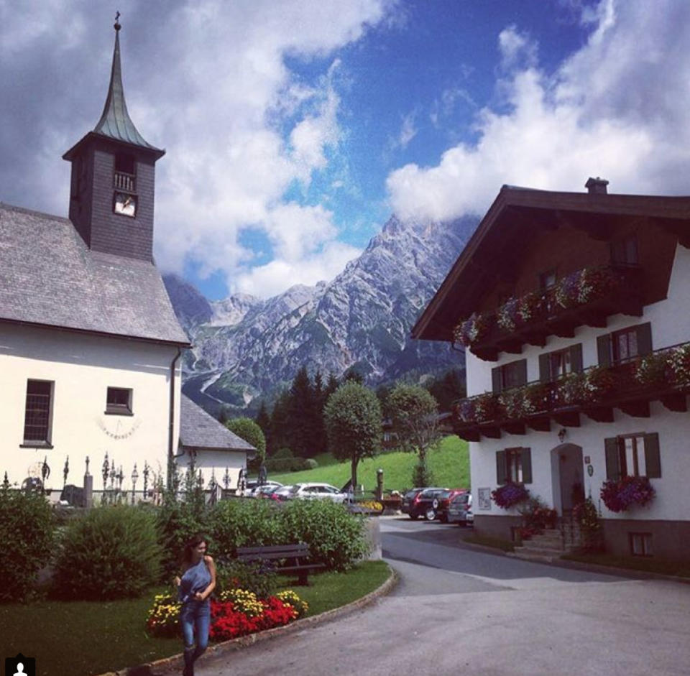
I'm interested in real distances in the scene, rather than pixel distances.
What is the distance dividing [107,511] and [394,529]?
21242 millimetres

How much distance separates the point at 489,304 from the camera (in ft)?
102

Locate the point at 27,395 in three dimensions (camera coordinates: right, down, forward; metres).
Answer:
(-10.83, 1.96, 27.16)

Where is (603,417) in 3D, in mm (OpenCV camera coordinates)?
(7659, 2344, 23578)

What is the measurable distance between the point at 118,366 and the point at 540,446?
609 inches

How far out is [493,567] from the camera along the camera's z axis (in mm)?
21609

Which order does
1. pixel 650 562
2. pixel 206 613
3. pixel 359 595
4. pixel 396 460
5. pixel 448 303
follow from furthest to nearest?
pixel 396 460 → pixel 448 303 → pixel 650 562 → pixel 359 595 → pixel 206 613

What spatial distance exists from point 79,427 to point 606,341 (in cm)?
1798

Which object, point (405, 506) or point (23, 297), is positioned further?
point (405, 506)

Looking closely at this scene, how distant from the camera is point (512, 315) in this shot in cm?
2741

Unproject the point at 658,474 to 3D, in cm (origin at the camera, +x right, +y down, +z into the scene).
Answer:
(857, 373, 2173)

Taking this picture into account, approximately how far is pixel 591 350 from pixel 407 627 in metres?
14.8

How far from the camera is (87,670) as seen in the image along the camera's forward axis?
993cm

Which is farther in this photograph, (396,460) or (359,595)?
(396,460)

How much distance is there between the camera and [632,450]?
2297 centimetres

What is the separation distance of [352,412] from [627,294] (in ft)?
131

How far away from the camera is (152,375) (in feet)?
100

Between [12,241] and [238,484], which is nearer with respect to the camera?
[12,241]

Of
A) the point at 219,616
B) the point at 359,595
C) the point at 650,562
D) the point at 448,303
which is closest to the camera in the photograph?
the point at 219,616

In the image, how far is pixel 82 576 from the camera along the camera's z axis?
49.6 feet

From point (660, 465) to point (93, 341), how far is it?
63.8 feet

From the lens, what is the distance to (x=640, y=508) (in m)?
22.3

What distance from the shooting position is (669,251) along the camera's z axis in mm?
22172
